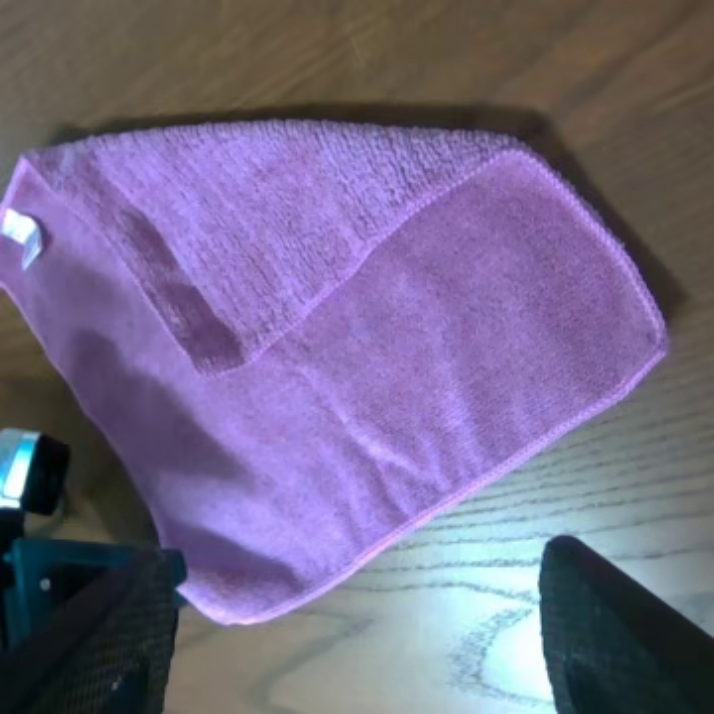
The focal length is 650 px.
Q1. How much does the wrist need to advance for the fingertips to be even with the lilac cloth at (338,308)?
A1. 21.3 cm.

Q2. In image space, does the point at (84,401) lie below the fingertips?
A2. No.

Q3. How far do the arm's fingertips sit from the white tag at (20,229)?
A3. 37.7 cm.

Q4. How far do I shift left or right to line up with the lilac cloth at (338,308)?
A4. 0.4 cm left.

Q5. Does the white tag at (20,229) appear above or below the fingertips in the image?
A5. Above.

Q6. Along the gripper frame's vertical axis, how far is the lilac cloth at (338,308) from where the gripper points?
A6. 3.5 cm down.

